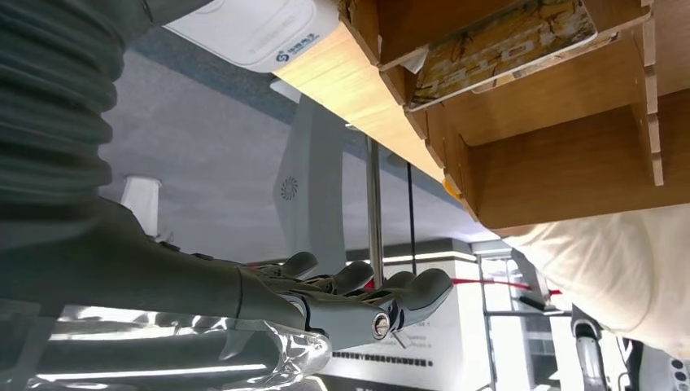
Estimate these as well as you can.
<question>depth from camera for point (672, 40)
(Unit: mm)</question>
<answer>~173 millimeters</answer>
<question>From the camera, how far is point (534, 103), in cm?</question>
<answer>~22 centimeters</answer>
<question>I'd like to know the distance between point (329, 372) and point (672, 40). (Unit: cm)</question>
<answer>~612 centimeters</answer>
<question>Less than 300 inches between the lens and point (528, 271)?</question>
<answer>Yes</answer>
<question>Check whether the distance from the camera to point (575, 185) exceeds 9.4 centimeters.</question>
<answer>Yes</answer>
